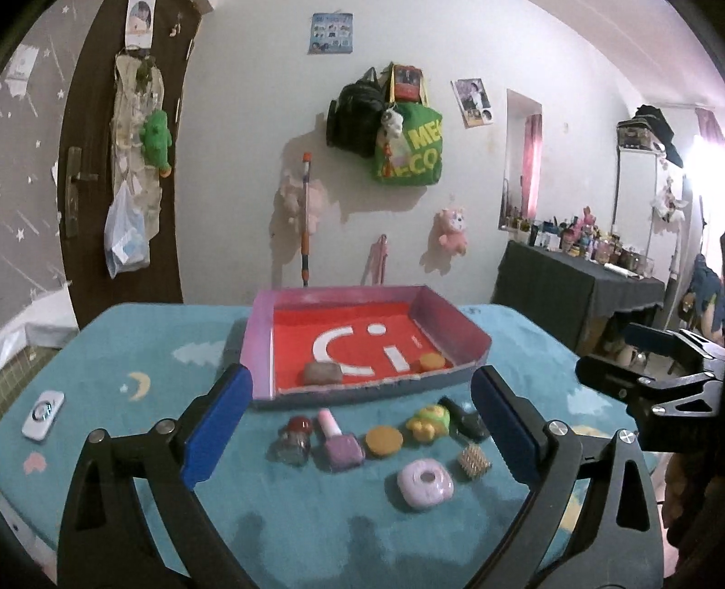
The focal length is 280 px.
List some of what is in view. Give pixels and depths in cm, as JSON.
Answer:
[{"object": "green toy", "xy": [429, 422], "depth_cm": 26.0}, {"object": "grey case", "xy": [321, 372], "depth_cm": 33.9}, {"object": "pink round case", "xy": [425, 482], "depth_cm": 19.8}, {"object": "small jar", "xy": [294, 436], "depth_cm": 23.8}, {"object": "dark dresser", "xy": [577, 289], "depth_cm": 98.2}, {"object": "orange disc", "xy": [432, 361], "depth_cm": 38.4}]

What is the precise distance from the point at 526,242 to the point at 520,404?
5.454 feet

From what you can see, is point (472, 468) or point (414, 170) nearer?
point (472, 468)

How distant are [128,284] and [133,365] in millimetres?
731

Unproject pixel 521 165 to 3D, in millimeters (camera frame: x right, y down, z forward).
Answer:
(946, -757, 1344)

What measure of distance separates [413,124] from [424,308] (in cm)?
89.3

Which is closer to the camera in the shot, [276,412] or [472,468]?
[472,468]

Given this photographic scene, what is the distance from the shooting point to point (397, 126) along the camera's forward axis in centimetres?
97.3

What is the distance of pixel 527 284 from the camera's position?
1.33m

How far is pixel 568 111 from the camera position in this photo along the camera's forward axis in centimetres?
122.7

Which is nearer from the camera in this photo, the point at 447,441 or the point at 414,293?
the point at 447,441

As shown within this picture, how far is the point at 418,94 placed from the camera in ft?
3.42

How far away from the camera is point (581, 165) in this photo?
1.39 meters

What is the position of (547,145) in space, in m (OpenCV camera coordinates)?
(1.177, -0.936, 1.311)

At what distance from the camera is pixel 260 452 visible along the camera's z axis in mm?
238

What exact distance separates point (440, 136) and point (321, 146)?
549 millimetres

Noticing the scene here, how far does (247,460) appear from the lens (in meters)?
0.23

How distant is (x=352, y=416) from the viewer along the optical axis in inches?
11.91
